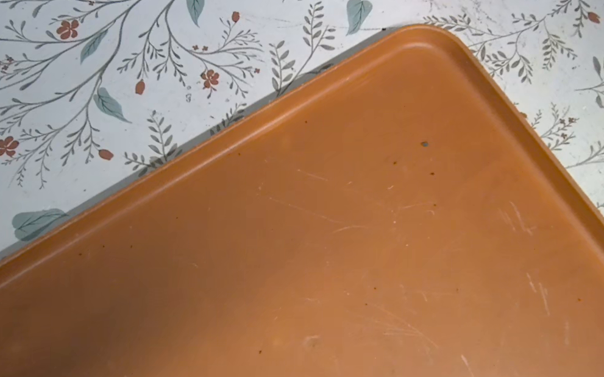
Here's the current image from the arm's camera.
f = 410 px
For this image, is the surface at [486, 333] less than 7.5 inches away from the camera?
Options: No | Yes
No

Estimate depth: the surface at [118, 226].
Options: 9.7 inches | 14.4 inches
9.7 inches

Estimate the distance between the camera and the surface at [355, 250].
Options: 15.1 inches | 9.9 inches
9.9 inches

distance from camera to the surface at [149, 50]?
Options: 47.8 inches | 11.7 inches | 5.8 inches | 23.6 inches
11.7 inches

